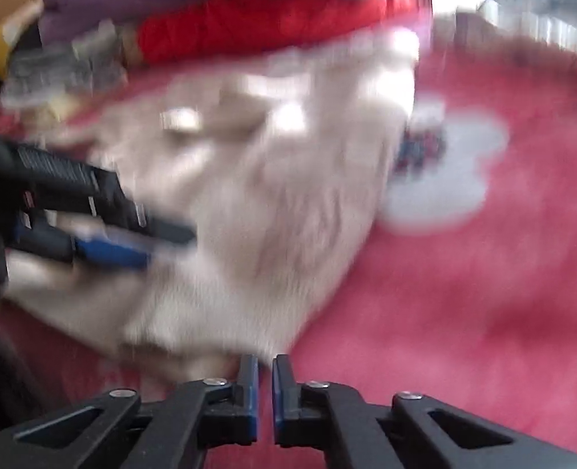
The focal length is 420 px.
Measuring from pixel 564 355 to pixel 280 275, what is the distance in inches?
6.55

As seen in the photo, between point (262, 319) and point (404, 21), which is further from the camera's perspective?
point (404, 21)

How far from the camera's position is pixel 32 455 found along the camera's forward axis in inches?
2.16

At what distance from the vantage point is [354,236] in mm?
264

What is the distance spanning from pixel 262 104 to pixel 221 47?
393mm

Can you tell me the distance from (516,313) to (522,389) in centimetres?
5.0

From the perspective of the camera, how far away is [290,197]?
299mm

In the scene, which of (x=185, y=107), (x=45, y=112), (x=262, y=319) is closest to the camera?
(x=262, y=319)

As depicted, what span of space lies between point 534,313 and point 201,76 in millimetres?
560

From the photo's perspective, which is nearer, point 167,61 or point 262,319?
point 262,319

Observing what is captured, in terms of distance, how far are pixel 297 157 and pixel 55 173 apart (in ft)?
0.655

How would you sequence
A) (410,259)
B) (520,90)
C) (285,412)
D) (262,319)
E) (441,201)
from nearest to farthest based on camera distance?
1. (285,412)
2. (262,319)
3. (410,259)
4. (441,201)
5. (520,90)

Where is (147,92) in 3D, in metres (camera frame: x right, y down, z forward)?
(-0.223, -0.231, 0.635)

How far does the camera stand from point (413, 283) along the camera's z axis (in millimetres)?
238

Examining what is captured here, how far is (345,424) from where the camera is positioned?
7.8 centimetres

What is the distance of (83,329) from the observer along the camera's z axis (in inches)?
9.19

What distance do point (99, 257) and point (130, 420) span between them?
199 mm

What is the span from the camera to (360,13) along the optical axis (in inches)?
29.92

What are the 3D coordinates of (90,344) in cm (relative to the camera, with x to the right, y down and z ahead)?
(-12.2, 6.7, 23.7)

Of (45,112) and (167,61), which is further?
(167,61)

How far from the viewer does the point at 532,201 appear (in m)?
0.277

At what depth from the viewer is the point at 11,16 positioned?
95.6 cm

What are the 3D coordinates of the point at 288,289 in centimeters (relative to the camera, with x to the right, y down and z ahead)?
(0.0, 3.1, 23.9)
